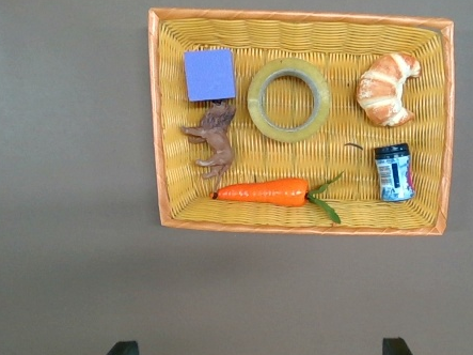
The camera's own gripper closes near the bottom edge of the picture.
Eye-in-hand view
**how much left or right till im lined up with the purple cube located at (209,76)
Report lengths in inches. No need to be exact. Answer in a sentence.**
The side-to-side move that centers the gripper on the purple cube located at (209,76) is 3 inches left.

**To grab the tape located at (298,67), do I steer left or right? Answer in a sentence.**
The tape located at (298,67) lies to the gripper's right.

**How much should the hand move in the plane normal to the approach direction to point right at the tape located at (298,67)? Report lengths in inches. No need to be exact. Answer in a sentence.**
To center the tape located at (298,67) on the tool axis, the gripper moves 1 inch right and 7 inches up.

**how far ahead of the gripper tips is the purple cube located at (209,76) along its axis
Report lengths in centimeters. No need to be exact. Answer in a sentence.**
Along where the gripper points, the separation between its tips and the purple cube located at (209,76) is 39 centimeters.

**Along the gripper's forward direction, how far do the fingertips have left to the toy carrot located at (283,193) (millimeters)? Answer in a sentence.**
The axial distance from the jaws to the toy carrot located at (283,193) is 428 millimeters.

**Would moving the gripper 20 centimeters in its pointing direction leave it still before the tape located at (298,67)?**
yes

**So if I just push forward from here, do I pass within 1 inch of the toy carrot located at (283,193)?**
yes

